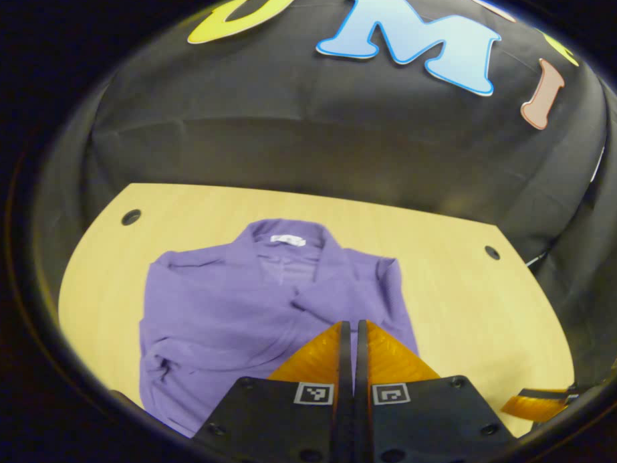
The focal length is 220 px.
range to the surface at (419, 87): 28.7 centimetres.
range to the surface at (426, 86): 27.9 centimetres.
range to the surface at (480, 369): 19.2 centimetres.
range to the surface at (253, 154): 46.1 centimetres.
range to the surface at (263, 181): 51.3 centimetres.
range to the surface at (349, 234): 43.0 centimetres.
